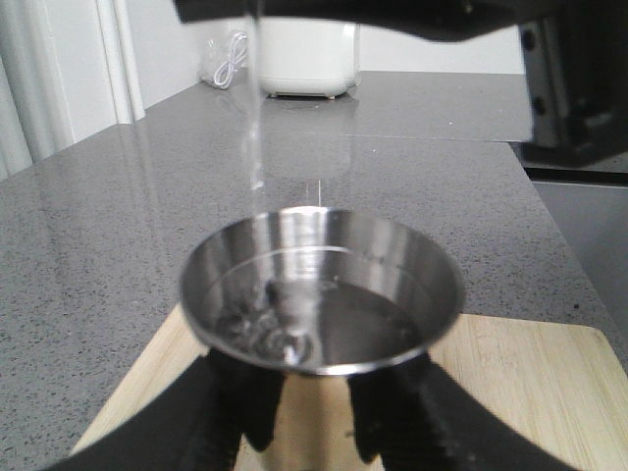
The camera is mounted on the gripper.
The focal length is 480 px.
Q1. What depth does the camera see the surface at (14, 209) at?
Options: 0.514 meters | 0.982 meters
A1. 0.514 meters

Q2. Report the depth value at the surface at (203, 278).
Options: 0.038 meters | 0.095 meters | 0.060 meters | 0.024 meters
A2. 0.095 meters

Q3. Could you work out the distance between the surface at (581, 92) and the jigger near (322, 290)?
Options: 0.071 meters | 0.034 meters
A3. 0.071 meters

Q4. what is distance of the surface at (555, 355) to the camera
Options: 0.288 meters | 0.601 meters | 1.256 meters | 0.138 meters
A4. 0.288 meters

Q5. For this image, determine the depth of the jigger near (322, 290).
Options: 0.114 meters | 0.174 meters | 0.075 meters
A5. 0.114 meters

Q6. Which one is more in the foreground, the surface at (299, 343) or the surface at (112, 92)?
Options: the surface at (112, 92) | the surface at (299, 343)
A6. the surface at (299, 343)

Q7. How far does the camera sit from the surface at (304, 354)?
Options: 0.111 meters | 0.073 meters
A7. 0.111 meters

